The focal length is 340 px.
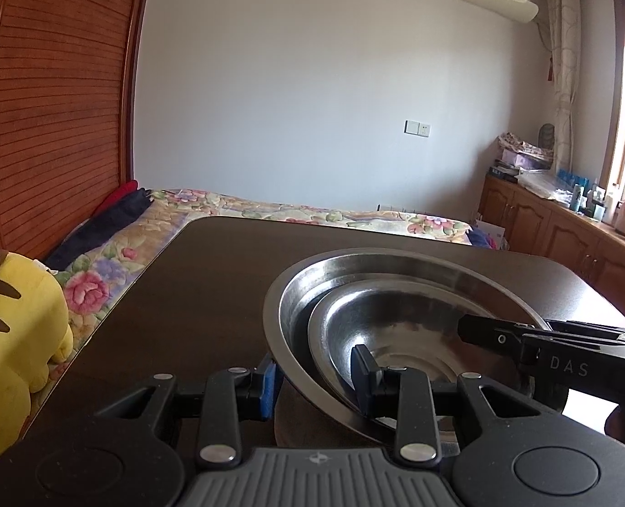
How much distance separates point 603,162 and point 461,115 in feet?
3.221

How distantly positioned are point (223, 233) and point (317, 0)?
194.6 cm

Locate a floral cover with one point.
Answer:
[271, 210]

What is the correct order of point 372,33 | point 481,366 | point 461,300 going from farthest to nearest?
point 372,33, point 461,300, point 481,366

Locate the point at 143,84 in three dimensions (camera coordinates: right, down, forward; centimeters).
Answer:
(-107.4, -109.6, 179.9)

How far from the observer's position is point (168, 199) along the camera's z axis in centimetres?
123.2

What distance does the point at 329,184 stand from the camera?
2.147m

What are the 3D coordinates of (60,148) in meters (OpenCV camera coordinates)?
(-0.680, -0.298, 0.709)

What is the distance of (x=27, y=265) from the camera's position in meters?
0.420

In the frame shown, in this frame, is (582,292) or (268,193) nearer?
(582,292)

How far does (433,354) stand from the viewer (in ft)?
0.690

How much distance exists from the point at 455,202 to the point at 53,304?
2312 mm

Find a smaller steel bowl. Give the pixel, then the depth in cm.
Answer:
(389, 328), 21.6 cm

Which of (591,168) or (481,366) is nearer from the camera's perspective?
(481,366)

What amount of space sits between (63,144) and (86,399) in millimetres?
861

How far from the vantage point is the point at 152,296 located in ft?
0.965

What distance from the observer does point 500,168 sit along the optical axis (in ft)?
6.493

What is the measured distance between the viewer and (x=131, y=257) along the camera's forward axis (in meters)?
0.780

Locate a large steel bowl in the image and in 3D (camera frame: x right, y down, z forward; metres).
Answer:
(292, 306), at (-0.011, 0.028, 0.179)

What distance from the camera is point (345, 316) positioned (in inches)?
7.89

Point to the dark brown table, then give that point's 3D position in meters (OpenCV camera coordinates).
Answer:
[207,288], at (-0.102, 0.033, 0.321)
